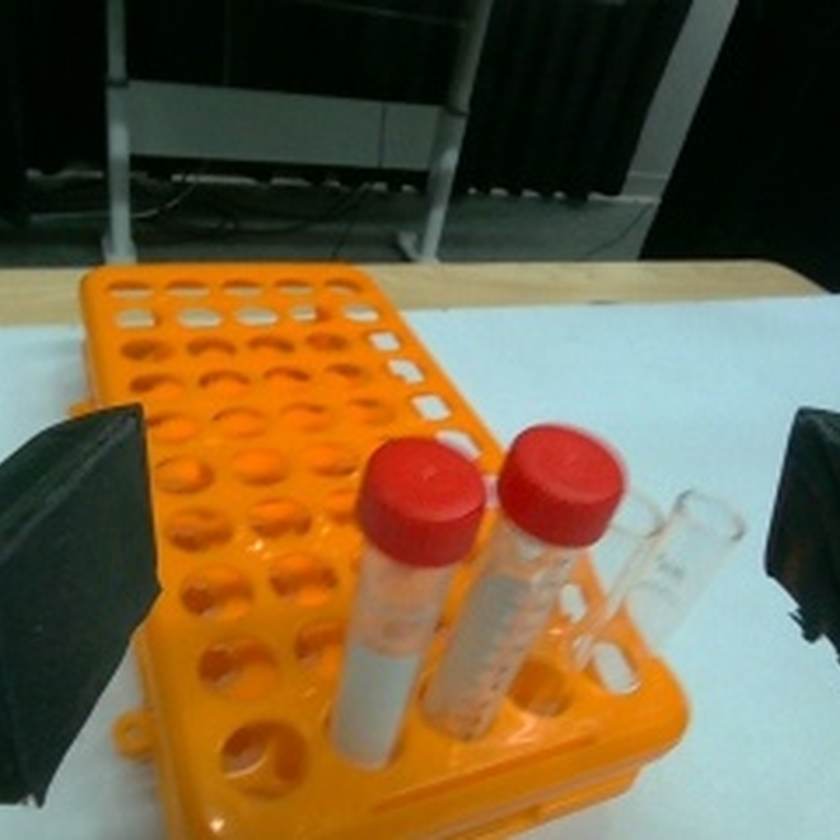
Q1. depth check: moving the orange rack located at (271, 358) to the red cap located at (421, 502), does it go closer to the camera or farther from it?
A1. Closer

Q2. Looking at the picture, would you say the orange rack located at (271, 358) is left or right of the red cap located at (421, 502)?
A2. Left

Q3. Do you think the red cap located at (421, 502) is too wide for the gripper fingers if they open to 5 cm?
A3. No

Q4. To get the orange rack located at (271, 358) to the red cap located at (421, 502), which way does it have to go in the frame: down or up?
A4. Down

